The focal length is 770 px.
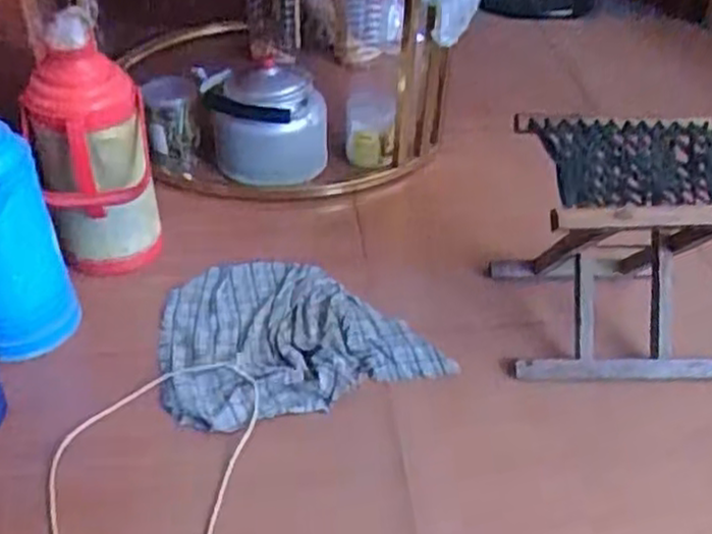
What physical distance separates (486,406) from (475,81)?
2.340 feet

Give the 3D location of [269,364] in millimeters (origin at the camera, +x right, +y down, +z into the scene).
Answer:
(-121, 136, 1092)

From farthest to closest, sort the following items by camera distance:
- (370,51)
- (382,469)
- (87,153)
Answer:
(370,51) > (87,153) > (382,469)

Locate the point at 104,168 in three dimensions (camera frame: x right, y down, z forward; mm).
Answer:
(-342, -134, 1077)

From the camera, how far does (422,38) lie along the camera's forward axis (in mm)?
1449

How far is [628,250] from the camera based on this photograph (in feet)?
3.86

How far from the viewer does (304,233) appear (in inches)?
52.32

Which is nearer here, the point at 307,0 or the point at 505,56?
the point at 505,56

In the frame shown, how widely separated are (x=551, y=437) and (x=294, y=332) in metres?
0.39

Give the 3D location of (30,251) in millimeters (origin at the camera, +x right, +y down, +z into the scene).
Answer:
(-437, -21, 1066)

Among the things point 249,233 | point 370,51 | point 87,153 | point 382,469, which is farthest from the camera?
point 370,51

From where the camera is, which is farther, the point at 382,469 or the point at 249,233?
the point at 249,233

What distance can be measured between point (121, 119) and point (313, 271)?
0.37m

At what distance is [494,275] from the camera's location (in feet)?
4.15

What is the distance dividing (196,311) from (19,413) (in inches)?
10.71

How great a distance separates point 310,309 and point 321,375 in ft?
0.42

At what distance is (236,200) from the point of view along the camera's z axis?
1.37 metres

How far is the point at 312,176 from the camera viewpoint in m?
1.42

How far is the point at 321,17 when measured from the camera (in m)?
1.94

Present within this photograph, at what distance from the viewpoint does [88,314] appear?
3.958 feet

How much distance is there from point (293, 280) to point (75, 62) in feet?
1.44

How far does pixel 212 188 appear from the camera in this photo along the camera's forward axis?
137.3 cm
